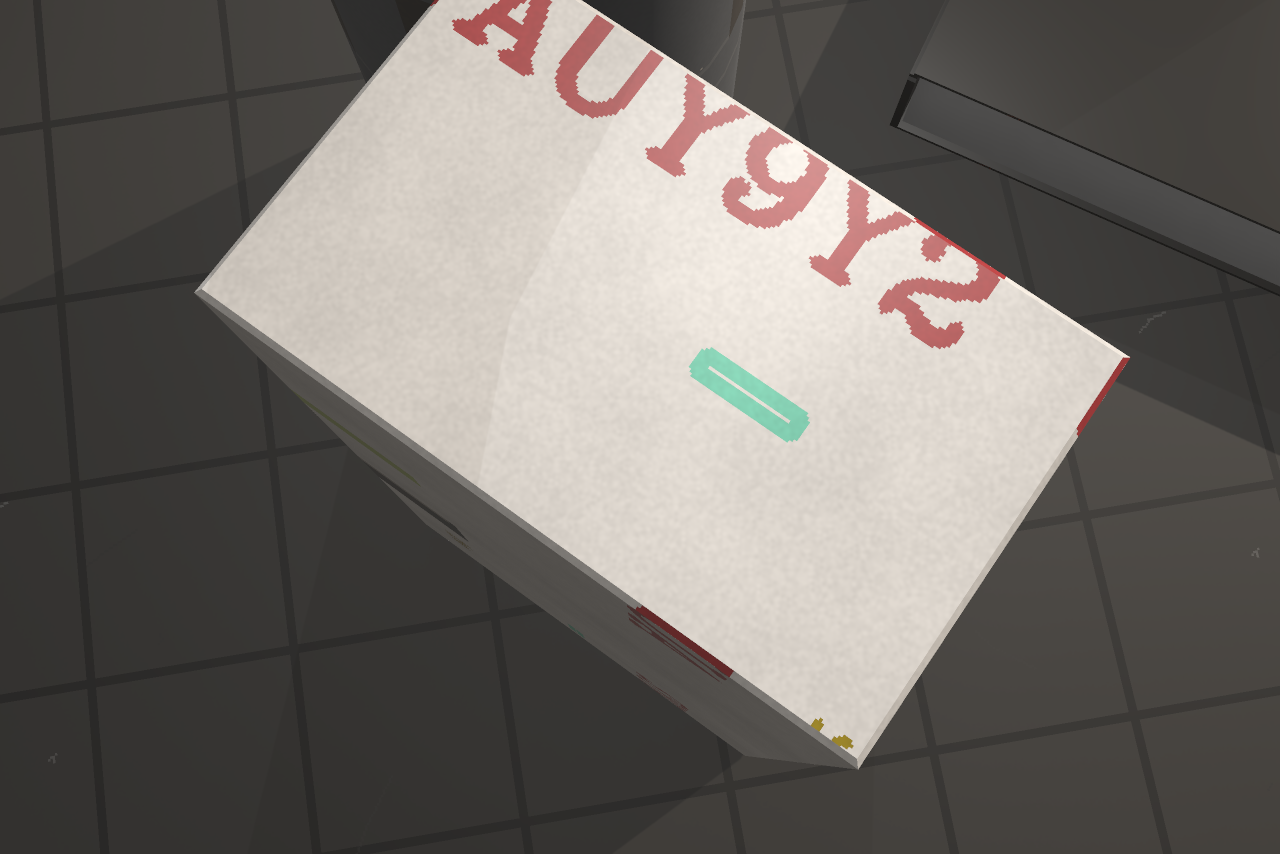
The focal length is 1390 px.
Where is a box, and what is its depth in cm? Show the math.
Pixel: (662, 367)
Opposite edges: (315, 145), (979, 584)
Span in the image = √((979 - 315)² + (584 - 145)²) = 796 px
Physical span ≈ 9.1 cm
Distance = focal length · physical span / span in the image = 1390 · 9.1 / 796 = 15.9 cm
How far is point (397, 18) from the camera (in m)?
0.21
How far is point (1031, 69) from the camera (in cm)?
32.5
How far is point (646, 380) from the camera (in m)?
0.16
